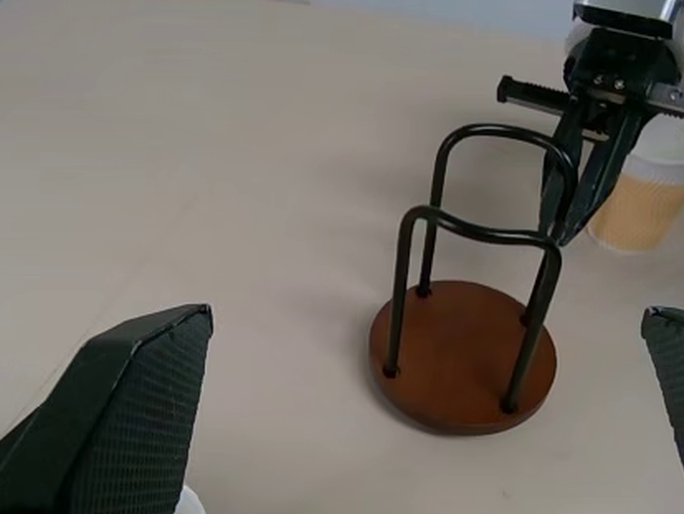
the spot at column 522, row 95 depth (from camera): 358 mm
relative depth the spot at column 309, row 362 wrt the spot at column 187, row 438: 280 mm
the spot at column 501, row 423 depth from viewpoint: 336 mm
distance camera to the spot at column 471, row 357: 368 mm
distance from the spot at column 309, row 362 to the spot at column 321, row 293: 56 mm
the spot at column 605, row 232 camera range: 458 mm
